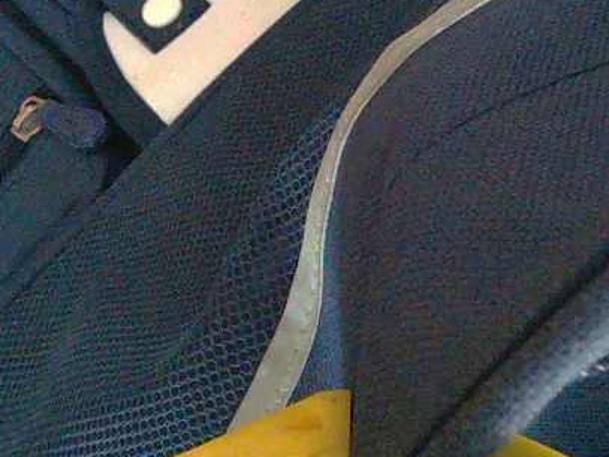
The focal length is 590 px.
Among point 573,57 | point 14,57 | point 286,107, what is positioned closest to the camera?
point 573,57

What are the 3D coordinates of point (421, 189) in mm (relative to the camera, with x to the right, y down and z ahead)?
(16, -5, 82)

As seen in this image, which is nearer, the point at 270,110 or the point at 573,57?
the point at 573,57

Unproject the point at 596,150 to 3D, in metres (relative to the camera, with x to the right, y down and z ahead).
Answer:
(0.034, -0.009, 0.067)

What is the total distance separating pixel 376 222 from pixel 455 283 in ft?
0.070

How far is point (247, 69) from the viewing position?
17.6cm

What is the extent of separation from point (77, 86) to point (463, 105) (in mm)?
162

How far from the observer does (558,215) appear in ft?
0.212

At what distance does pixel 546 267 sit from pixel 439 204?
1.9cm

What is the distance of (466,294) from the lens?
6.6cm

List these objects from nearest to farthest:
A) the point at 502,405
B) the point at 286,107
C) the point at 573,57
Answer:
the point at 502,405
the point at 573,57
the point at 286,107

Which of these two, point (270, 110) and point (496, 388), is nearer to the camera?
point (496, 388)

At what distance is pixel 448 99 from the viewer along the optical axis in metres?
0.088

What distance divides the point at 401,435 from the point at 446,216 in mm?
28

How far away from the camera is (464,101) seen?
3.34 inches

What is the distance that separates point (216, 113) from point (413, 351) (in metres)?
0.124

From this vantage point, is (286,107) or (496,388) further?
(286,107)

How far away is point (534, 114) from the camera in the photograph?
75 mm

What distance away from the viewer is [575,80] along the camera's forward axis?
75mm

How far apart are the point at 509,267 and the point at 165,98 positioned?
147 mm

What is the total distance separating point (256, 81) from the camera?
17.3 centimetres

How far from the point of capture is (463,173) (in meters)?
0.077

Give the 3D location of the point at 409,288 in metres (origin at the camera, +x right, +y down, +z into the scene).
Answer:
(0.013, 0.008, 0.075)
